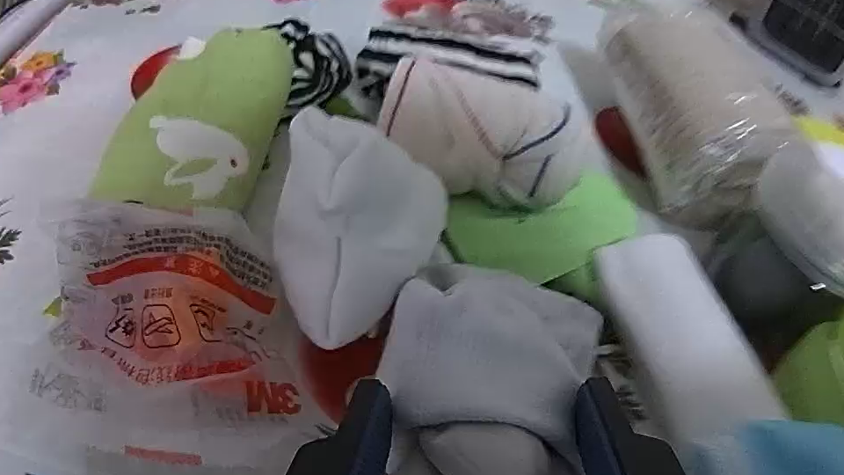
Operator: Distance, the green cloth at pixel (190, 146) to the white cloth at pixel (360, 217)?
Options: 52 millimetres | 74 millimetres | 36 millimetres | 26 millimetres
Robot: 74 millimetres
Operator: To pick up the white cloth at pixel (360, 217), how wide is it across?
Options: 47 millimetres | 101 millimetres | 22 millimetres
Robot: 47 millimetres
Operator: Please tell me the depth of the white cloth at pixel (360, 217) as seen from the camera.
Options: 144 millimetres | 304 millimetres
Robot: 144 millimetres
